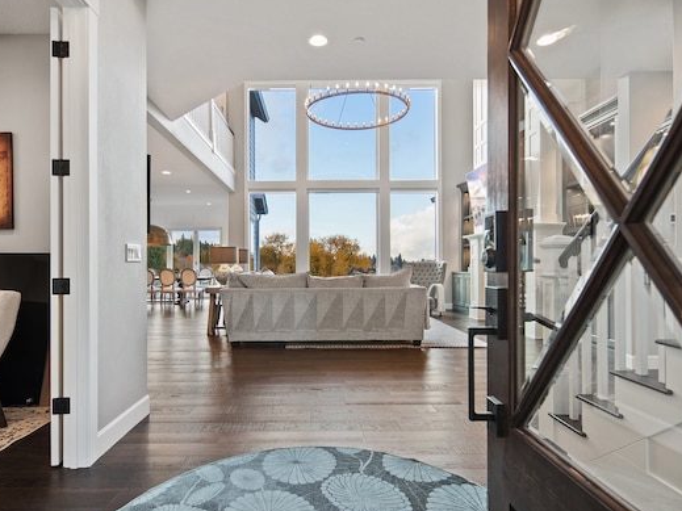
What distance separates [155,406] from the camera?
2.83 metres

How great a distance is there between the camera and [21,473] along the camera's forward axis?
1.90 metres

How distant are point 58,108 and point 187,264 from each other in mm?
11775

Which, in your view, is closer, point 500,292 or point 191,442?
point 500,292

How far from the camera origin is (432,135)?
33.6ft

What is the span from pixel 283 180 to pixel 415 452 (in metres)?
8.46

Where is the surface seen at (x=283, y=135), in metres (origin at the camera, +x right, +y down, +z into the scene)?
(-1.43, -2.92, 10.17)

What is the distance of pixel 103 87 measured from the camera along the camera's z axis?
2.19 m

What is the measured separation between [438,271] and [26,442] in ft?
26.0

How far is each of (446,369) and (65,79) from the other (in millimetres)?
3623

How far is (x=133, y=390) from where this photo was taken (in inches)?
98.5

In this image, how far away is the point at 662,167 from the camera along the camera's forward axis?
555 millimetres

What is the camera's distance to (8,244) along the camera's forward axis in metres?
2.99

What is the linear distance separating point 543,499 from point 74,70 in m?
2.52

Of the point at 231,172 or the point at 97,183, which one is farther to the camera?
the point at 231,172

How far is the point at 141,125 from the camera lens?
106 inches

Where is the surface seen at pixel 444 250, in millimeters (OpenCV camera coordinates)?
(2376, -116, 9790)

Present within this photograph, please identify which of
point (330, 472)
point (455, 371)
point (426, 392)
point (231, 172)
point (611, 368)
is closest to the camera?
point (611, 368)

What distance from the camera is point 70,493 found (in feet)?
5.71

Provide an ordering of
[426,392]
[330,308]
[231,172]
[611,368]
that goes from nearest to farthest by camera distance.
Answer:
[611,368]
[426,392]
[330,308]
[231,172]

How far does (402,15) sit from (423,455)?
3.05m

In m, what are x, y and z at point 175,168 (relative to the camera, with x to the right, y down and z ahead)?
(-3.02, -1.57, 7.43)
